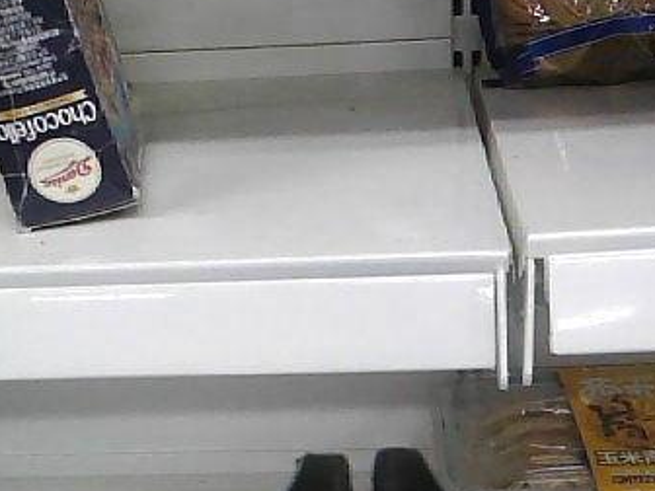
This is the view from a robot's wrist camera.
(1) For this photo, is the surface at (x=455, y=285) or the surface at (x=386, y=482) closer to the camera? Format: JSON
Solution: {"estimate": "surface at (x=386, y=482)"}
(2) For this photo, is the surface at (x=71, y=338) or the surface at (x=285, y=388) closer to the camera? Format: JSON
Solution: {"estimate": "surface at (x=71, y=338)"}
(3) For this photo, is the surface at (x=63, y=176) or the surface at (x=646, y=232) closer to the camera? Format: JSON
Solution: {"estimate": "surface at (x=646, y=232)"}
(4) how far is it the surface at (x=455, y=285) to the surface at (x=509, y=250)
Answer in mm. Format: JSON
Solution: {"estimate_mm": 22}
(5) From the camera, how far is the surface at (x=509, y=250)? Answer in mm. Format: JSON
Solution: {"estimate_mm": 290}
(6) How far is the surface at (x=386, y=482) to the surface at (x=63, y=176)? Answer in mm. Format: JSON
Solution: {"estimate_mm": 251}
